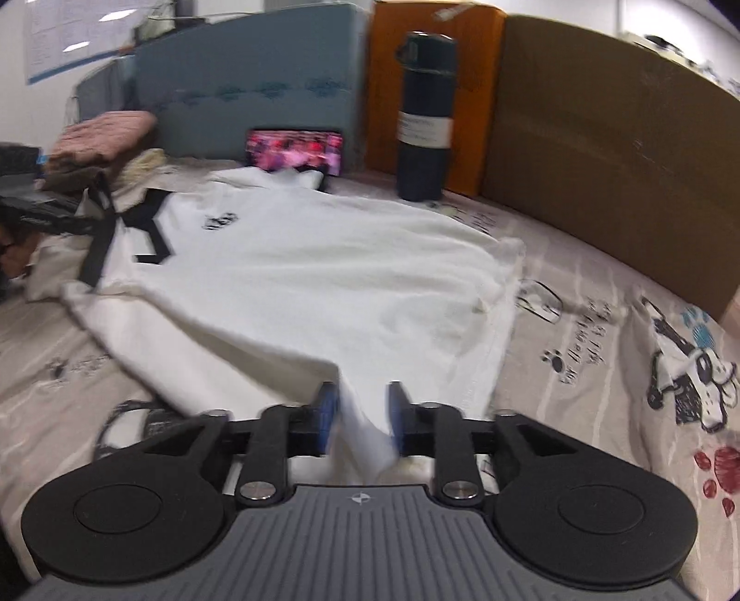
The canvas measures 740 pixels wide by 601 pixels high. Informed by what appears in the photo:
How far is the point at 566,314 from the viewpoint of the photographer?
0.837ft

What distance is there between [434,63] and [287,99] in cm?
24.9

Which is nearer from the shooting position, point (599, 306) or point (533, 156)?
point (599, 306)

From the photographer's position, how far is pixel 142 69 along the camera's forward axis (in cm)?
47.1

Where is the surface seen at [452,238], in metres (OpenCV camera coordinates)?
(0.086, -0.064, 0.306)

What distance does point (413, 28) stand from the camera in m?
0.360

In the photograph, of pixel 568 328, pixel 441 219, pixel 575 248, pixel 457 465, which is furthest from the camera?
pixel 575 248

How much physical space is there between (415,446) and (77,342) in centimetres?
28.6

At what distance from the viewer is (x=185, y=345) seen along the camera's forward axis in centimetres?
21.4

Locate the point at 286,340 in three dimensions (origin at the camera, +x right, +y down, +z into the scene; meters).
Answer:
(-0.048, 0.021, 0.223)

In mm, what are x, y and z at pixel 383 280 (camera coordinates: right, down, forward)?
(20, -22, 277)

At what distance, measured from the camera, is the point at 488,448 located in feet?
0.261

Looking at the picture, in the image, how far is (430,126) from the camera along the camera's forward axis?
1.207ft

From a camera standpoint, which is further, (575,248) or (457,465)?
(575,248)

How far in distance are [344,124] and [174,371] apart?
425mm

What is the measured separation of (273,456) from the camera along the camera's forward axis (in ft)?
0.220

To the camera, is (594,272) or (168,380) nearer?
(168,380)

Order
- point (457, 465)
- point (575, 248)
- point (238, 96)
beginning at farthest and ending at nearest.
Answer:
point (238, 96)
point (575, 248)
point (457, 465)

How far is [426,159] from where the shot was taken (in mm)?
398

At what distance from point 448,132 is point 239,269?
0.972 ft

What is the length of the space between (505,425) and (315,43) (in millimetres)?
528

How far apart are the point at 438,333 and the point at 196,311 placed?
176mm

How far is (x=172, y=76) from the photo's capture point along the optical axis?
1.551 ft
